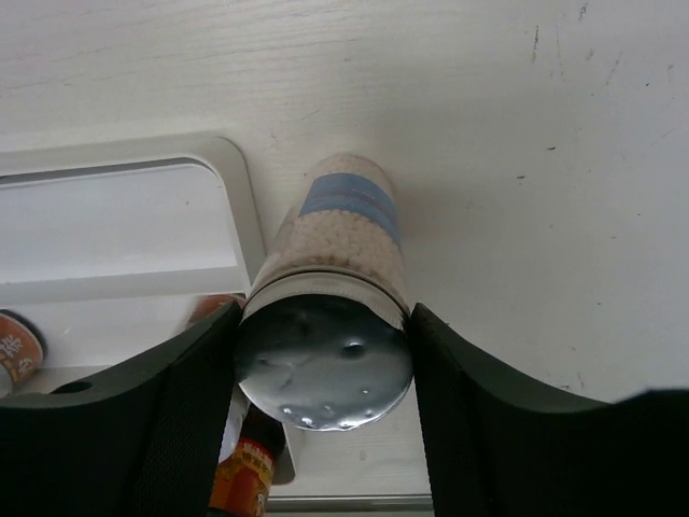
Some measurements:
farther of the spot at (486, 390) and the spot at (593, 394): spot at (593, 394)
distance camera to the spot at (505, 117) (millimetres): 230
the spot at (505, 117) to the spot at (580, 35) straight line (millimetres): 51
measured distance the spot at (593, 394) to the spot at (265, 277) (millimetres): 302
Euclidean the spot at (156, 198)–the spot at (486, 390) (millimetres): 243
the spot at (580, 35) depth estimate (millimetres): 209
